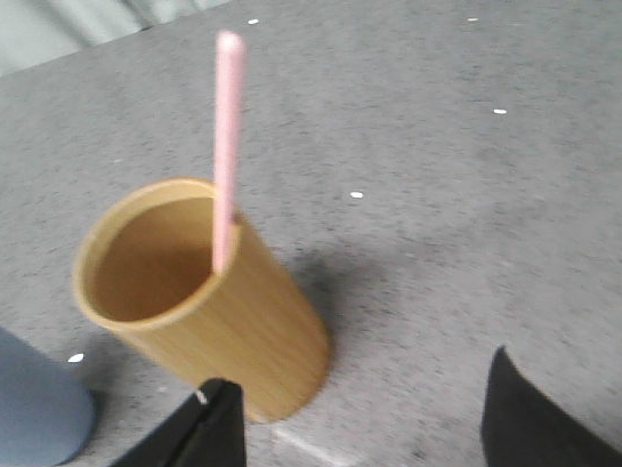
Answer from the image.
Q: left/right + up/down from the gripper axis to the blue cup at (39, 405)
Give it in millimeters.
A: left by 180 millimeters and down by 119 millimeters
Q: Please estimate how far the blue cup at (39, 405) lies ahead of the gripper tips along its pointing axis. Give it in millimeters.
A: 173 millimeters
